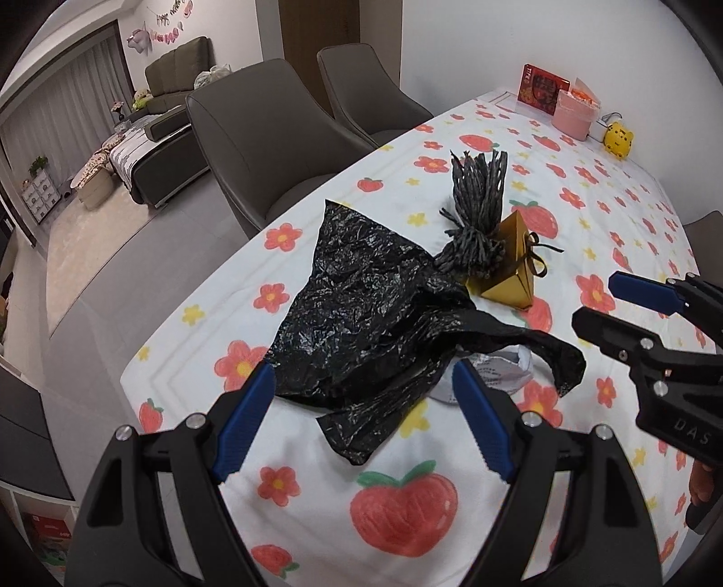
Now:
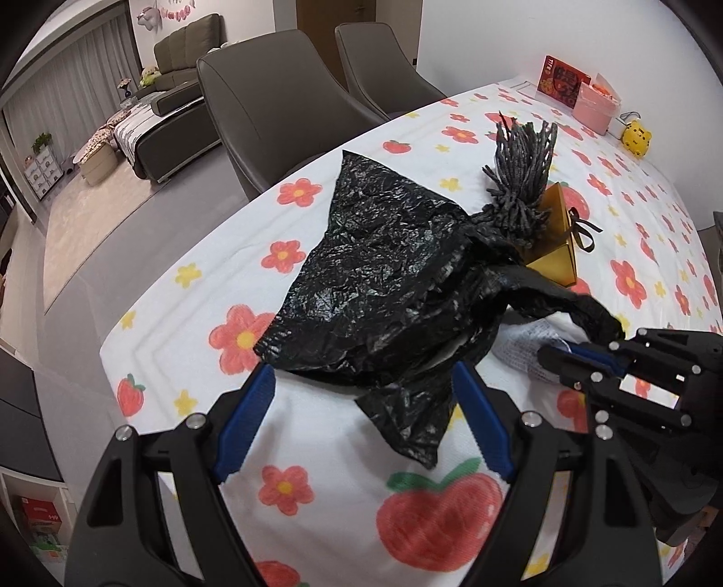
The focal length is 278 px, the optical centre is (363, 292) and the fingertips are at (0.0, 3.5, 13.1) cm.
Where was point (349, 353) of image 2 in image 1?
[320, 382]
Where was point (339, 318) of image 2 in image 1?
[318, 352]
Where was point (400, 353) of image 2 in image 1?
[356, 385]
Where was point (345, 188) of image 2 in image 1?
[327, 236]
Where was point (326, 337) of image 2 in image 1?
[307, 368]
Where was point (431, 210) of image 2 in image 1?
[399, 255]
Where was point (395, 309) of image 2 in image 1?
[361, 346]
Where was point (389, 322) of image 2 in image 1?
[349, 359]
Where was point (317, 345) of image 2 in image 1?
[300, 375]
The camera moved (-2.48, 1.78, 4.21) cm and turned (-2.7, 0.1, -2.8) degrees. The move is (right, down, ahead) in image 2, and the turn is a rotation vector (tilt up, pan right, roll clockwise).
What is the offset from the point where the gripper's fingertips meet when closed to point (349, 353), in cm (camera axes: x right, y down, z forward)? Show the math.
Match in image 1: (320, 382)
Lens distortion: small
Corrected for the turn = (320, 382) rotated by (2.7, -0.1, 2.8) degrees = (316, 366)
Shift in x = 316 - 349 = -33 px
Pixels from centre = 316 - 363 = -47 px
Depth = (focal length * move right - pixels from centre * move ahead) / shift = (278 * (-2.48) - (-47) * 4.21) / (-33) = (-689.44 - (-197.87)) / (-33) = -491.57 / (-33) = 14.9 cm
Right of the camera = (x - centre x) * depth / focal length = (349 - 363) * 14.9 / 278 = -0.8 cm
Down from the camera = (y - centre y) * depth / focal length = (353 - 292) * 14.9 / 278 = 3.3 cm
From the fingertips = (right, down, depth) - fingertips = (-0.8, 3.3, 14.9) - (0.0, 3.5, 13.1) = (-0.8, -0.2, 1.8) cm
Between the fingers? no
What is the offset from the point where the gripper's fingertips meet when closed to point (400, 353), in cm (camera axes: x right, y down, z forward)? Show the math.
Match in image 1: (356, 385)
Lens distortion: small
Corrected for the turn = (356, 385) rotated by (2.7, -0.1, 2.8) degrees = (351, 370)
Shift in x = 351 - 400 = -49 px
Pixels from centre = 351 - 363 = -12 px
Depth = (focal length * move right - pixels from centre * move ahead) / shift = (278 * (-2.48) - (-12) * 4.21) / (-49) = (-689.44 - (-50.52)) / (-49) = -638.92 / (-49) = 13.0 cm
Right of the camera = (x - centre x) * depth / focal length = (400 - 363) * 13.0 / 278 = 1.7 cm
Down from the camera = (y - centre y) * depth / focal length = (353 - 292) * 13.0 / 278 = 2.9 cm
From the fingertips = (right, down, depth) - fingertips = (1.7, 2.9, 13.0) - (0.0, 3.5, 13.1) = (1.7, -0.6, -0.1) cm
Between the fingers? yes
